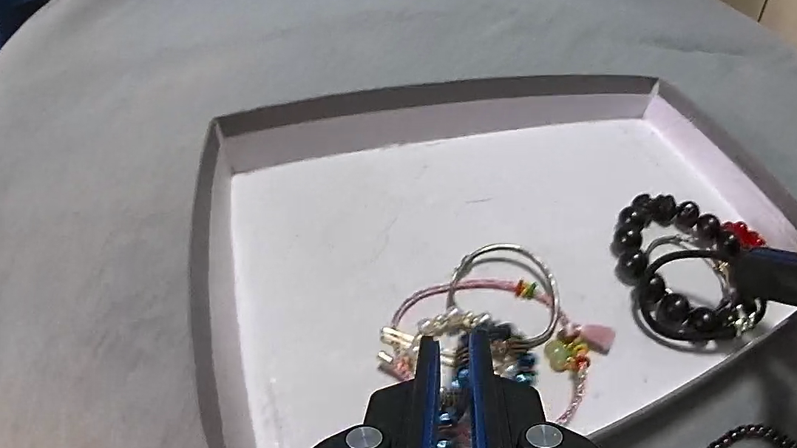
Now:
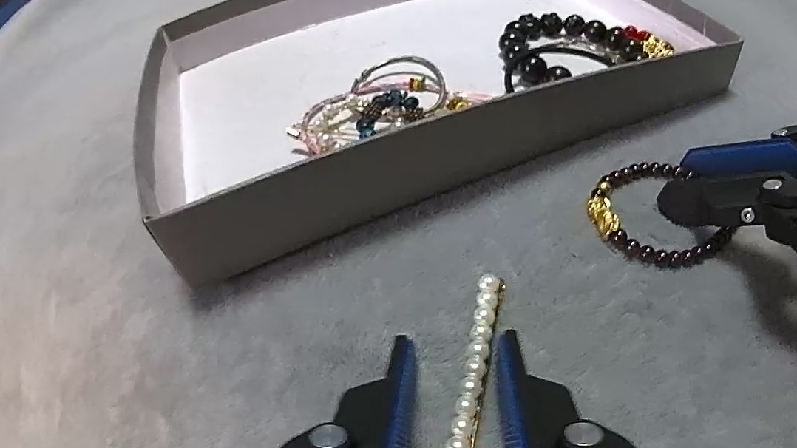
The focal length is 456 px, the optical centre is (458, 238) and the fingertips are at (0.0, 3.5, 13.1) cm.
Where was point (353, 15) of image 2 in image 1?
[443, 141]
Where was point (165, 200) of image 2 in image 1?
[231, 430]
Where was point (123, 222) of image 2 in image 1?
[165, 405]
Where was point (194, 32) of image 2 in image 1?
[255, 132]
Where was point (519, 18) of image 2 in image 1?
[634, 202]
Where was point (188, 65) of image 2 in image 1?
[242, 167]
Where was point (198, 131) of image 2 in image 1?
[259, 294]
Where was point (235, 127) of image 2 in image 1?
[307, 305]
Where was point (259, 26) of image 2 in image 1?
[334, 136]
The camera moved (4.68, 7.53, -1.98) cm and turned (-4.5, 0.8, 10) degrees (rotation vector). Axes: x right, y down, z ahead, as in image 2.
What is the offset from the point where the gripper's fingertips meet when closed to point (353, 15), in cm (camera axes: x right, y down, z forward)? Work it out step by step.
In image 1: (443, 141)
Lens distortion: too large to triangulate
Depth ~ 27.3 cm
Right of the camera ~ -7.0 cm
Down from the camera ~ -14.8 cm
From the fingertips = (right, down, depth) - fingertips = (-7.0, -14.8, 27.3) - (0.0, 3.5, 13.1) = (-7.0, -18.3, 14.2) cm
Between the fingers? no
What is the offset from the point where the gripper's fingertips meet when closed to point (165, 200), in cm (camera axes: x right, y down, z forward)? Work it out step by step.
In image 1: (231, 430)
Lens distortion: too large to triangulate
Depth ~ 13.8 cm
Right of the camera ~ -10.4 cm
Down from the camera ~ -1.3 cm
From the fingertips = (right, down, depth) - fingertips = (-10.4, -1.3, 13.8) - (0.0, 3.5, 13.1) = (-10.4, -4.8, 0.7) cm
Between the fingers? no
